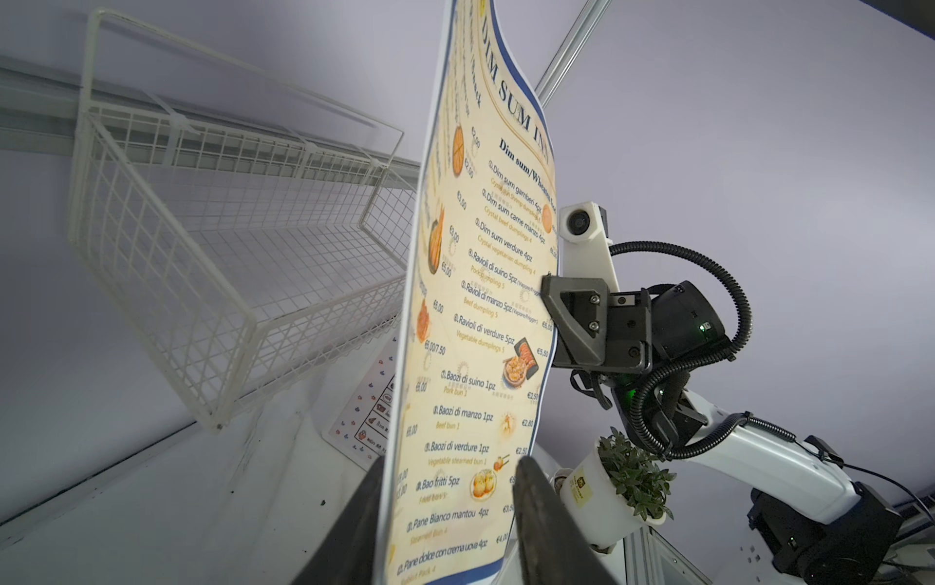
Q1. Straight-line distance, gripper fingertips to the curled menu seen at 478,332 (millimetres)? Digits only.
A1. 87

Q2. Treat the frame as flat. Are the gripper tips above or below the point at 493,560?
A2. above

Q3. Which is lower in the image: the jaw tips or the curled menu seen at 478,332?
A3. the jaw tips

